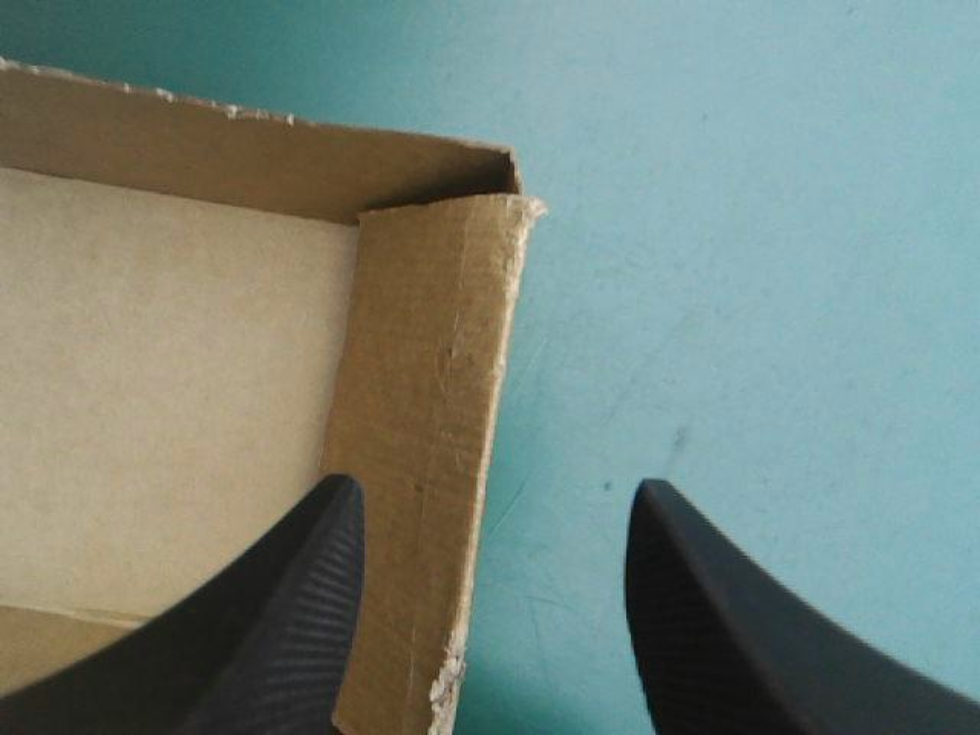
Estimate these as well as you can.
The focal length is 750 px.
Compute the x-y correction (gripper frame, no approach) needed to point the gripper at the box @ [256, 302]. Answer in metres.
It's 0.098m left and 0.027m down in the gripper's frame.
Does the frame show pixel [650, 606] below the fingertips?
Yes.
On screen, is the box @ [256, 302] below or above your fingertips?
The box @ [256, 302] appears above the fingertips in the photo.
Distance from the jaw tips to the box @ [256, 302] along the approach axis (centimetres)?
Approx. 19.5cm.
